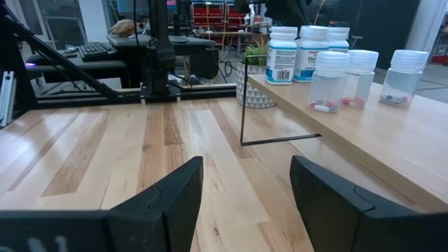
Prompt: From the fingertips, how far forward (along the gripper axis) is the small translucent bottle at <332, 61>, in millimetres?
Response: 146 millimetres in the pointing direction.

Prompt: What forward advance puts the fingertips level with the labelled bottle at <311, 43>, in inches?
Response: About 11.4 inches.

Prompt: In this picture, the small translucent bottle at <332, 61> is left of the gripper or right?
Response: right

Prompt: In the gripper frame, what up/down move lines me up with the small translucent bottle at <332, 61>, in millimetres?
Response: The gripper should go 38 millimetres up.

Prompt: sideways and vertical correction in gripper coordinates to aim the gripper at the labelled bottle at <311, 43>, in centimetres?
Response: Move 12.5 centimetres right and 5.6 centimetres up.

